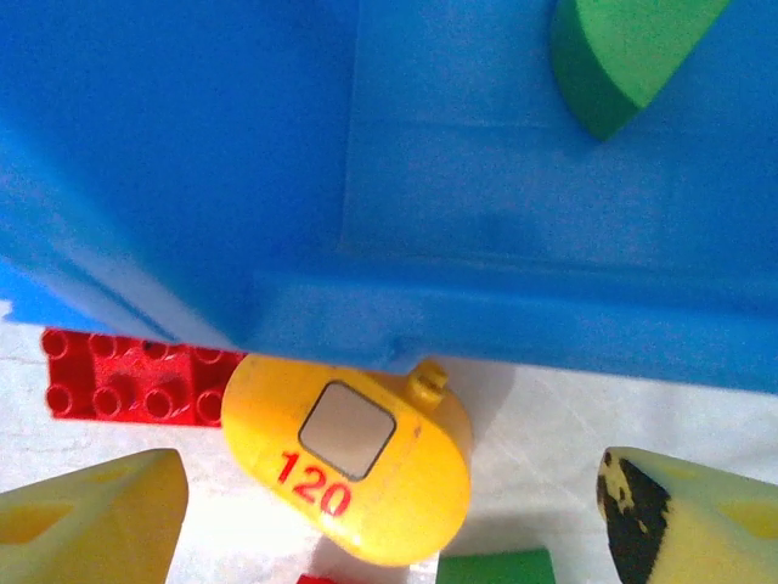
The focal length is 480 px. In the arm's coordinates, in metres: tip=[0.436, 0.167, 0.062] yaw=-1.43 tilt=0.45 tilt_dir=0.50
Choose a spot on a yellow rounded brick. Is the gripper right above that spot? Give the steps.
Yellow rounded brick: pixel (354, 469)
Where the gripper would land: (401, 447)
Gap right in the image ≈ -0.011 m
Gap up in the image ≈ -0.006 m
Image right, in the arm's axes = (cos(yaw), sin(yaw)) = (cos(-1.43), sin(-1.43)) = (0.140, -0.990)
Image up, in the arm's axes = (-sin(yaw), cos(yaw)) = (0.990, 0.140)
Move = gap right · image right + gap up · image up = -0.011 · (0.140, -0.990) + (-0.006) · (0.990, 0.140) = (-0.007, 0.010) m
Goal = tip + move = (0.436, 0.167) + (-0.007, 0.010) = (0.429, 0.177) m
Distance to move = √((-0.007)² + 0.010²) = 0.012 m
Lined up (within 0.02 m)? 0.012 < 0.02, so yes
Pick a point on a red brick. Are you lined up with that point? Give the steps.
Red brick: pixel (122, 376)
Where the gripper would land: (401, 447)
Gap right in the image ≈ -0.081 m
Gap up in the image ≈ 0.012 m
Image right, in the arm's axes = (cos(yaw), sin(yaw)) = (cos(-1.43), sin(-1.43)) = (0.140, -0.990)
Image up, in the arm's axes = (-sin(yaw), cos(yaw)) = (0.990, 0.140)
Move = gap right · image right + gap up · image up = -0.081 · (0.140, -0.990) + 0.012 · (0.990, 0.140) = (0.001, 0.082) m
Goal = tip + move = (0.436, 0.167) + (0.001, 0.082) = (0.437, 0.249) m
Distance to move = √(0.001² + 0.082²) = 0.082 m
Lined up (within 0.02 m)? 0.082 ≥ 0.02, so no
